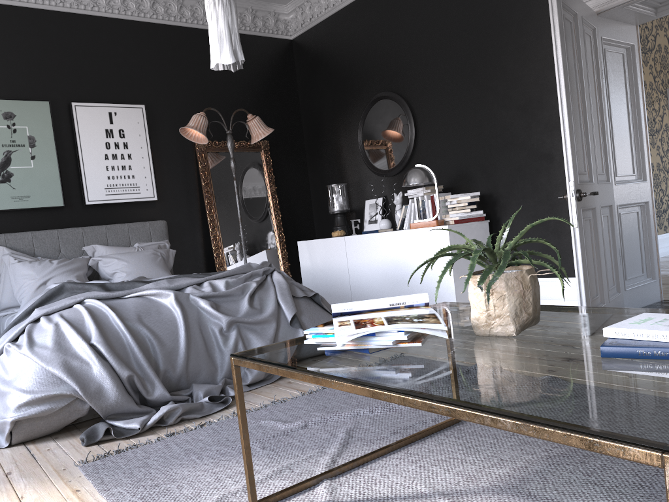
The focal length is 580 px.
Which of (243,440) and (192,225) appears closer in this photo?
(243,440)

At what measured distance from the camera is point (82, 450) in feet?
9.59

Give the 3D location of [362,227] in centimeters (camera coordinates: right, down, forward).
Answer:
(33, -42, 681)

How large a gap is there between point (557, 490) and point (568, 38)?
3074 millimetres

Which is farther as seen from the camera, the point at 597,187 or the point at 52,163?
the point at 52,163

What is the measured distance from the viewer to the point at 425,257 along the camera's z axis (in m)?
5.29

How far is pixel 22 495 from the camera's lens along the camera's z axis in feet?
7.99

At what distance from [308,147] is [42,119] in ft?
10.4

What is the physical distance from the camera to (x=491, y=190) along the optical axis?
17.8ft

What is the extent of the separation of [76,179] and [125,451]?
400 cm

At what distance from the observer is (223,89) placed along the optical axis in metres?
7.01

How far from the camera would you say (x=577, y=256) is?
3716 mm

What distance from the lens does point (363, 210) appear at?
6916 millimetres

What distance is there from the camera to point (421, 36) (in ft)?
19.2

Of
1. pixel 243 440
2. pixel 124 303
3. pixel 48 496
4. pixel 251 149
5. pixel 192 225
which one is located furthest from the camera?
pixel 251 149

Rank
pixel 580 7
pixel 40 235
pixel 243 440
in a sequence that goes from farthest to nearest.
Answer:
pixel 40 235
pixel 580 7
pixel 243 440

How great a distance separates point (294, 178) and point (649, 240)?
4.26 meters

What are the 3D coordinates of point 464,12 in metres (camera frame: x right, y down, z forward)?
(1.22, -2.33, 5.40)

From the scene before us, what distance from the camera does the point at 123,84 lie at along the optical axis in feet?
20.7

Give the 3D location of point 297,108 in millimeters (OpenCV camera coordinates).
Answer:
(-488, -2031, 7654)

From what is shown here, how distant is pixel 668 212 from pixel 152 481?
8.88 metres

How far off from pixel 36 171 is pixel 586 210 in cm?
501

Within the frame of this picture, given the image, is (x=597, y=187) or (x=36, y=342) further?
(x=597, y=187)
